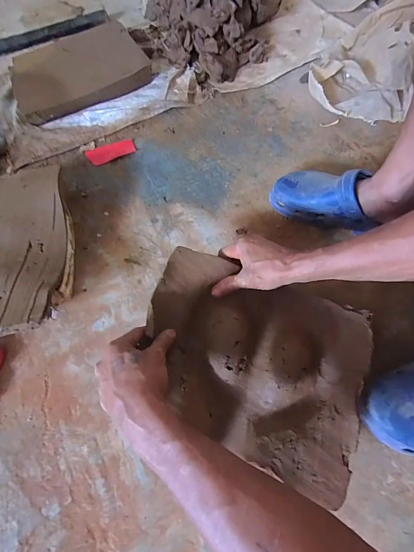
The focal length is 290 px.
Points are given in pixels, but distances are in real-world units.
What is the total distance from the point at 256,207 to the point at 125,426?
0.455 m

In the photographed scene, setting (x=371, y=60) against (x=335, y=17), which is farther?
(x=335, y=17)

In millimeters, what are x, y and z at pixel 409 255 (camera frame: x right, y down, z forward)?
(224, -22, 325)

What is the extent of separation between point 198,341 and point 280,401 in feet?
0.449

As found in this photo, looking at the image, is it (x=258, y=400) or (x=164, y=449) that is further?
(x=258, y=400)

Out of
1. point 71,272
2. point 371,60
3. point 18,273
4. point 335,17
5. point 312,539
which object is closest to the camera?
point 312,539

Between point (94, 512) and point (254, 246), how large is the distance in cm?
42.1

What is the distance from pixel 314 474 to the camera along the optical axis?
34.2 centimetres

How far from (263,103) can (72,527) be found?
0.889 metres

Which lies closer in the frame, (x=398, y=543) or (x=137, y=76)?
(x=398, y=543)

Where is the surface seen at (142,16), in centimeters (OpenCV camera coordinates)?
(-20.9, -83.7, 94.7)

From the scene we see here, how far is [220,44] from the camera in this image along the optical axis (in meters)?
0.771

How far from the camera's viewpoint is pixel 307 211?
1.779 feet

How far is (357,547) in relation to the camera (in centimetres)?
21.9

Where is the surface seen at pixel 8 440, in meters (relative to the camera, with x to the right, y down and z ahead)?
(-0.290, 0.240, 0.427)

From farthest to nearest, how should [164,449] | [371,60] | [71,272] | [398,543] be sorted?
[371,60] > [71,272] > [398,543] > [164,449]

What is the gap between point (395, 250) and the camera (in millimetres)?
330

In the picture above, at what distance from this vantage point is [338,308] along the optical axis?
43.1 cm

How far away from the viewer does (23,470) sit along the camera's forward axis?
0.412 meters

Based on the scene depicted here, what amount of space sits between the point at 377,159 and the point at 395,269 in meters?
0.403

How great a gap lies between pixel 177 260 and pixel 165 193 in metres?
0.230

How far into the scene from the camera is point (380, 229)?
0.349 m

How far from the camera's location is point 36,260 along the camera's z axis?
494 mm
